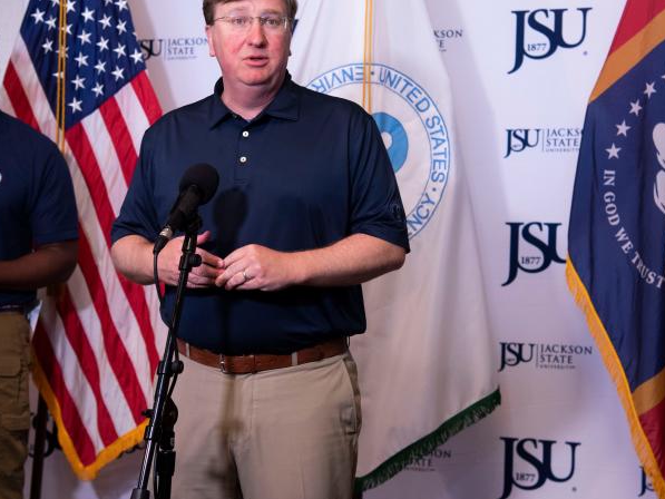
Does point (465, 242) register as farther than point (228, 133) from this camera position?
Yes

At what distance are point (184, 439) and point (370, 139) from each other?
747 mm

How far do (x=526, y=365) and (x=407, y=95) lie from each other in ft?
3.38

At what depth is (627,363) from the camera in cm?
270

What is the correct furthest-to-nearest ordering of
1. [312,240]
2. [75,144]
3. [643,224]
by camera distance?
[75,144], [643,224], [312,240]

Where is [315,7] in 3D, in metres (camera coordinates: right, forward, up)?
(-0.05, 3.01, 0.79)

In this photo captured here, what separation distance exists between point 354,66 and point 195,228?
1.45m

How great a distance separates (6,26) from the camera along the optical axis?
3696mm

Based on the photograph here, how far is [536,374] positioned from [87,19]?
2.01m

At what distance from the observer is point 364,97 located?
292 cm

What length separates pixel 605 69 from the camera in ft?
9.06

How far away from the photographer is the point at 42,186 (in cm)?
303

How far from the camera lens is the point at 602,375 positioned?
3.09 meters

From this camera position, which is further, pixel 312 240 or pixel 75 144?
pixel 75 144

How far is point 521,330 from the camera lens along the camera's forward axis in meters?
3.17

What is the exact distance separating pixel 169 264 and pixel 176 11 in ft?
6.46

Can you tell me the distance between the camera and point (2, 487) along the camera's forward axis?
2884 mm

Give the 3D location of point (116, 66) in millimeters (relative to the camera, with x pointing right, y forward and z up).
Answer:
(-752, 3239, 639)

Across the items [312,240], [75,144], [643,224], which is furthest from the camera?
[75,144]

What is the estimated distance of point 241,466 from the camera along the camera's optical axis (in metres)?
1.89

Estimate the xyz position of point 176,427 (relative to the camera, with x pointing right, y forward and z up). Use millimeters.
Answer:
(-328, 1956, -375)

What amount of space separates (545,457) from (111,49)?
2074 mm
